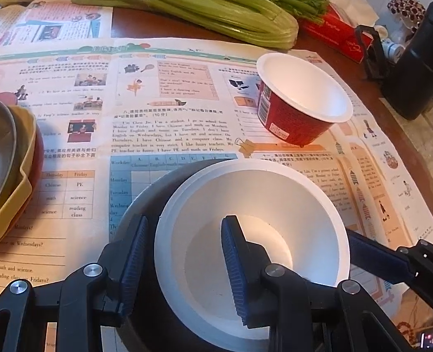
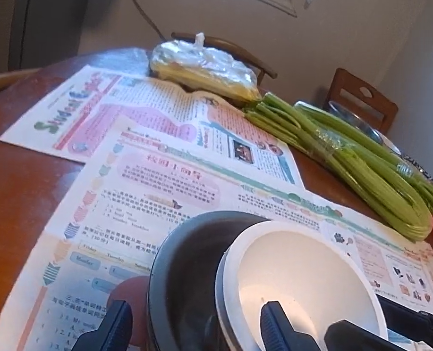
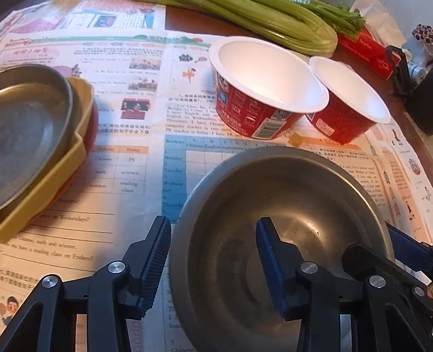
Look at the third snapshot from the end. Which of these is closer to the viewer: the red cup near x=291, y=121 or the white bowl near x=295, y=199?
The white bowl is nearer the lens.
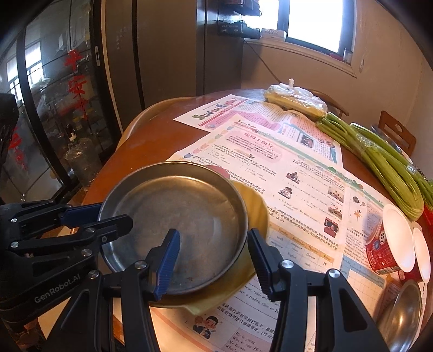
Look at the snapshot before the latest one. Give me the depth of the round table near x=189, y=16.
Somewhere near 32.6 cm.
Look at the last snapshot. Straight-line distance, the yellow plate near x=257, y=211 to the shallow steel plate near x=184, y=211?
Somewhere around 7.0 cm.
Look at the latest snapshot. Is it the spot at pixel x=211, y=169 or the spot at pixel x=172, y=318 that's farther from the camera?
the spot at pixel x=211, y=169
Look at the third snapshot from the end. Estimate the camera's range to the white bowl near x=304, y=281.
Around 17.2 cm.
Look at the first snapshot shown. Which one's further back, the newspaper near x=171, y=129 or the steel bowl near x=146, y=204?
The newspaper, it's more distant.
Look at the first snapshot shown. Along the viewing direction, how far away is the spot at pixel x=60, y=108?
20.3 cm, roughly.
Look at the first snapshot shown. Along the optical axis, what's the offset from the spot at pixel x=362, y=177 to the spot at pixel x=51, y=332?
Depth difference is -14.7 cm.
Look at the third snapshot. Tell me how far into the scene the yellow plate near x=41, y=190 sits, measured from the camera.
Roughly 8.9 cm.
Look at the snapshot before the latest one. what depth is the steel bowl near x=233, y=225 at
About 14.4 cm.
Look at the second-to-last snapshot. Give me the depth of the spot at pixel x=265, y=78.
22.4 cm or so.
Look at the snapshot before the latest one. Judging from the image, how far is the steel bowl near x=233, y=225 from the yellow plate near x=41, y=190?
About 11.0 cm apart.
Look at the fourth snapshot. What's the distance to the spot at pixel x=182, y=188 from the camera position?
Its depth is about 17.6 cm.
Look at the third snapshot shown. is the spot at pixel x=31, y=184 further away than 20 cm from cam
No.
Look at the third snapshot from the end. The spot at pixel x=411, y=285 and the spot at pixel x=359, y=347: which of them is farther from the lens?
The spot at pixel x=411, y=285 is more distant.
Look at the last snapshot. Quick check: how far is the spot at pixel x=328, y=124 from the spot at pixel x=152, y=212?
Straight line: 47.2 cm.
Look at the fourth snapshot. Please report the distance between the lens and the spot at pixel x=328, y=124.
Roughly 35.6 cm.
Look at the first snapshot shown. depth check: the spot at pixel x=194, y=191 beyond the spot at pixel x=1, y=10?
No.
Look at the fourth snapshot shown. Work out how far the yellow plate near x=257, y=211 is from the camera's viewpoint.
That's 14.6 cm.
